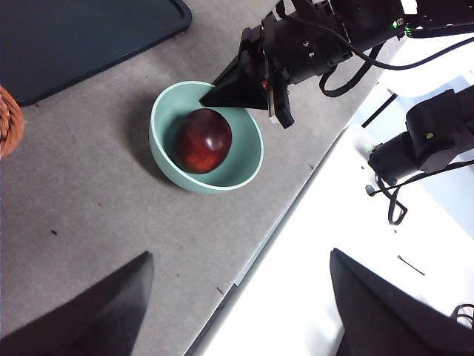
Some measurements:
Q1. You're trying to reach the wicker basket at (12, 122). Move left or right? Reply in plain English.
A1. It's left for the wicker basket.

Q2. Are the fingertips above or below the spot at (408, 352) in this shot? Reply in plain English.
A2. In the shot, the fingertips are above the spot at (408, 352).

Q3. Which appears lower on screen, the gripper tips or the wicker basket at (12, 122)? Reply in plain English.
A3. In the image, the gripper tips appear lower than the wicker basket at (12, 122).

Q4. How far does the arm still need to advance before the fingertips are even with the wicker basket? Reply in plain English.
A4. That'd be 5.3 in.

